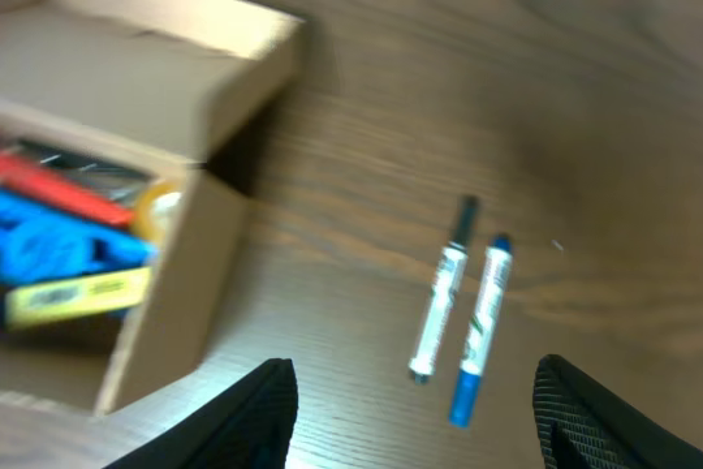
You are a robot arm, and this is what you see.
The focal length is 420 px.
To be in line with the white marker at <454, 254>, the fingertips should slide 3.1 cm to the right.
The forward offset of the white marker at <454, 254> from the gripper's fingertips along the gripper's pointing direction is 20.9 cm.
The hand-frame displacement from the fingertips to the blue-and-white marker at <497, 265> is 6.6 cm to the right, 8.8 cm down and 21.7 cm forward.
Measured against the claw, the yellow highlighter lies left.
